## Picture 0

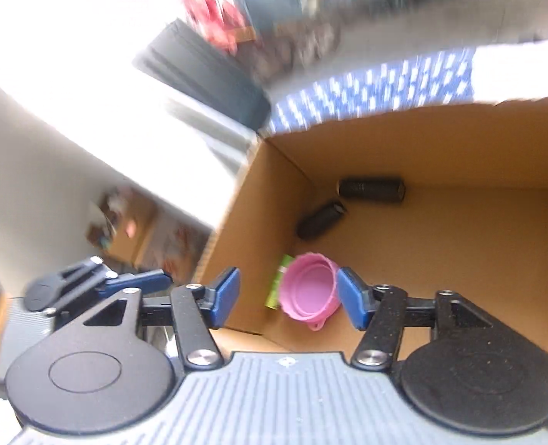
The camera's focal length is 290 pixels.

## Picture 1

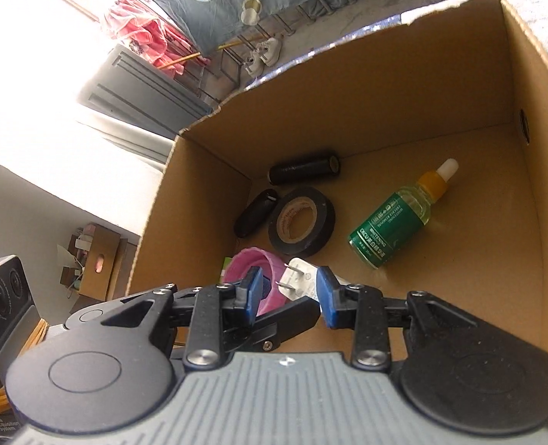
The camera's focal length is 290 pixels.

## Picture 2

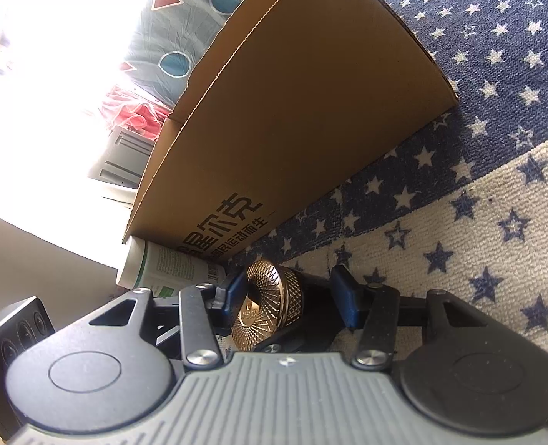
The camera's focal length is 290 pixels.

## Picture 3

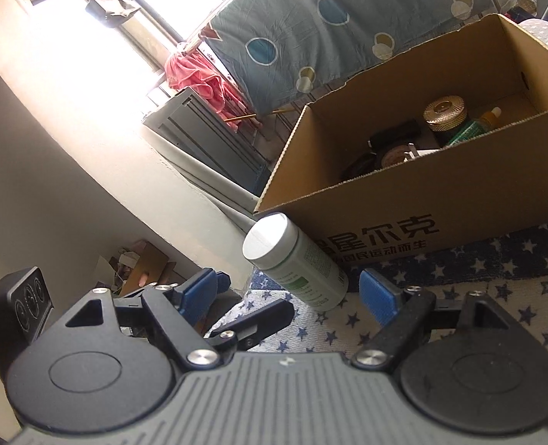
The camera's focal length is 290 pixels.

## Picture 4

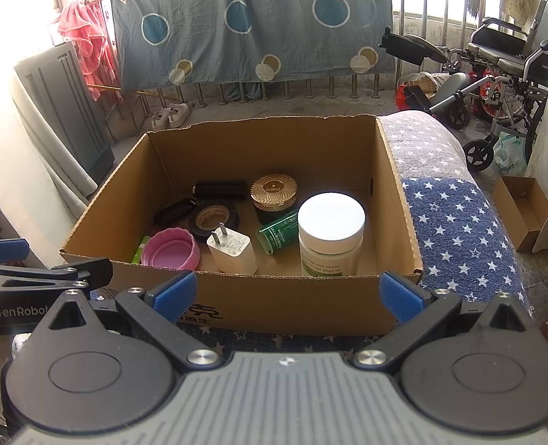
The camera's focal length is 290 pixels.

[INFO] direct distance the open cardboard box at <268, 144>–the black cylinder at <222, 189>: 9.1 cm
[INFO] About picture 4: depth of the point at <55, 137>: 99.0 cm
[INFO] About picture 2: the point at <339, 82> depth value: 13.4 cm
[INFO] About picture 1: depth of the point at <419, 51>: 15.7 cm
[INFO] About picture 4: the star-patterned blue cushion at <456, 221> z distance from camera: 33.3 cm
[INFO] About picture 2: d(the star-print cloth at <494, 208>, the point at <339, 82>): 10.1 cm
